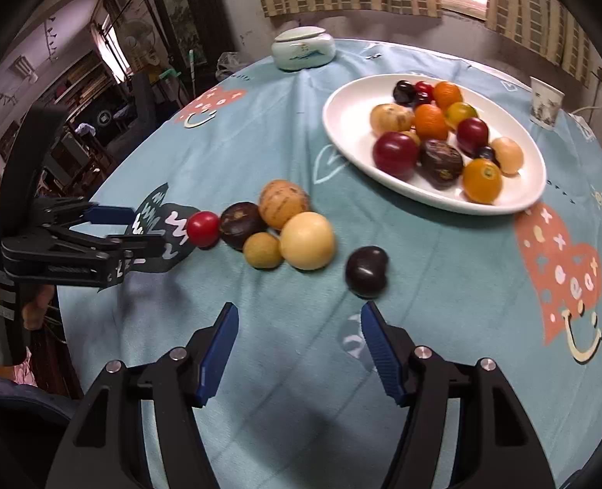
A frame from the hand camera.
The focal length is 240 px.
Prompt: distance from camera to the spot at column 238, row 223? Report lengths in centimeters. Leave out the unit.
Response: 18.3

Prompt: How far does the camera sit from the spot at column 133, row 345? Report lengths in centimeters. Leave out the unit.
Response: 15.9

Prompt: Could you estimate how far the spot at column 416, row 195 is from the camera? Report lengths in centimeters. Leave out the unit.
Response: 14.7

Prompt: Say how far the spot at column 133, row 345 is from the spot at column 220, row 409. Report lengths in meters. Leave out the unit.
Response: 0.103

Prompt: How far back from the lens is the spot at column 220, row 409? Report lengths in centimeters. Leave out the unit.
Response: 12.6

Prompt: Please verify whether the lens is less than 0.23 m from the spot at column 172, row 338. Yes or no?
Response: Yes

